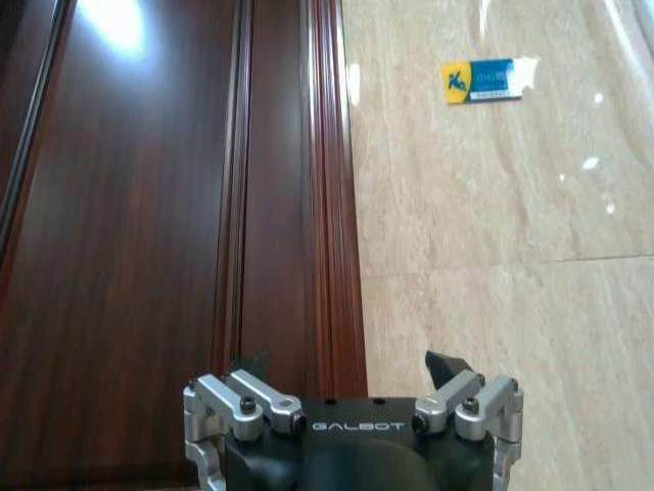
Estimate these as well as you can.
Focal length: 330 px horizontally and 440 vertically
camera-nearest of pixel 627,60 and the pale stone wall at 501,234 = pale stone wall at 501,234
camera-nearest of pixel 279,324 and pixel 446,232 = pixel 446,232
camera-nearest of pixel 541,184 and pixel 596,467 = pixel 596,467
